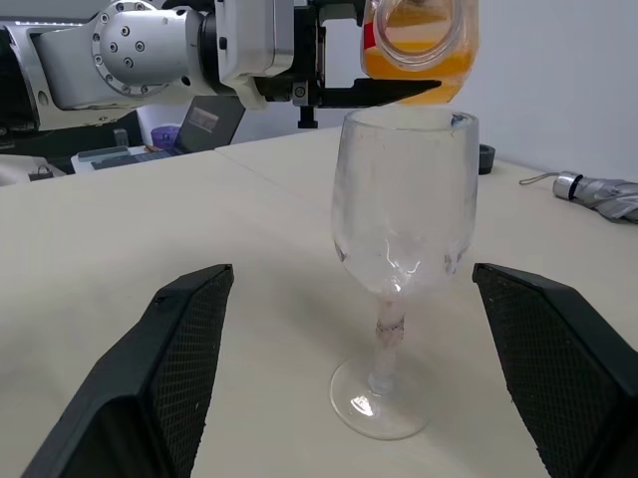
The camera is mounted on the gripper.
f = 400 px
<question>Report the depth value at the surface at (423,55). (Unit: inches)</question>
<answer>About 8 inches.</answer>
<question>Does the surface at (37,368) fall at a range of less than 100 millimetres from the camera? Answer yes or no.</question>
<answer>No.</answer>
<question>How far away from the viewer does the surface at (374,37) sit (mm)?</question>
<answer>About 210 millimetres.</answer>
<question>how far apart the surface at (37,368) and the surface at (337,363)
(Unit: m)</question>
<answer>About 0.21 metres.</answer>
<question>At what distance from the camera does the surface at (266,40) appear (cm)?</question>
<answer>About 19 centimetres.</answer>
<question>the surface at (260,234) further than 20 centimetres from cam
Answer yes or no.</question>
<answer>Yes.</answer>
